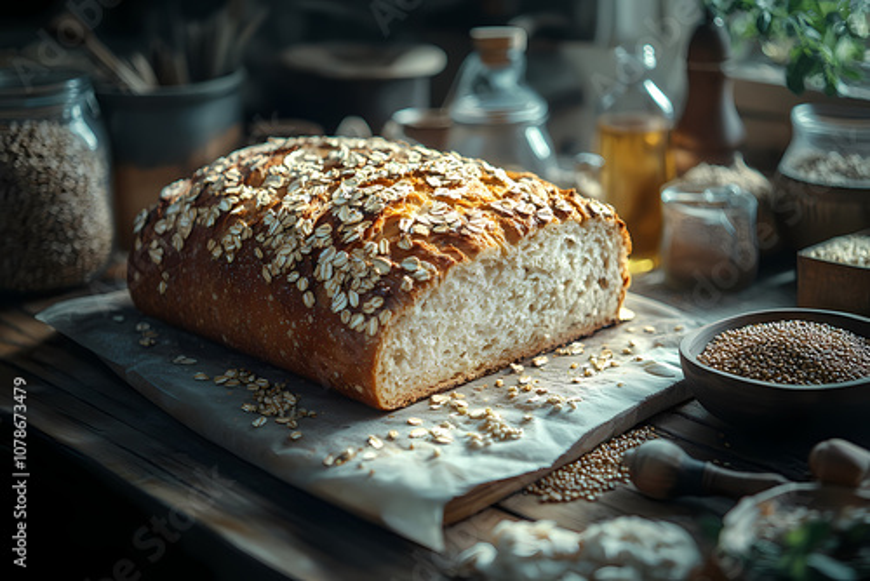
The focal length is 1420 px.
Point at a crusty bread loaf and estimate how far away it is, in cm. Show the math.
Position in the image: (376, 263)
Edges: (133, 253), (627, 277)
Size in pixels = √((627 − 133)² + (277 − 253)²) = 495 px
Actual size ≈ 29.5 cm
Depth = focal length × actual size / size in pixels = 1420 × 29.5 / 495 = 84.6 cm
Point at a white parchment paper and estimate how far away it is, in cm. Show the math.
Position in the image: (341, 421)
Edges: (39, 317), (681, 400)
Size in pixels = √((681 − 39)² + (400 − 317)²) = 647 px
Actual size ≈ 36.4 cm
Depth = focal length × actual size / size in pixels = 1420 × 36.4 / 647 = 79.9 cm
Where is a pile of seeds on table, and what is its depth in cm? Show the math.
Position in the image: (592, 470)
Edges: (542, 500), (655, 434)
Size in pixels = √((655 − 542)² + (500 − 434)²) = 131 px
Actual size ≈ 6.9 cm
Depth = focal length × actual size / size in pixels = 1420 × 6.9 / 131 = 74.8 cm
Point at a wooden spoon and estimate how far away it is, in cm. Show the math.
Position in the image: (689, 474)
Edges: (623, 461), (785, 482)
Size in pixels = √((785 − 623)² + (482 − 461)²) = 163 px
Actual size ≈ 8.2 cm
Depth = focal length × actual size / size in pixels = 1420 × 8.2 / 163 = 71.4 cm
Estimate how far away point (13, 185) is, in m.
0.94
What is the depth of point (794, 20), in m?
0.95
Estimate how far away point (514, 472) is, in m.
0.73
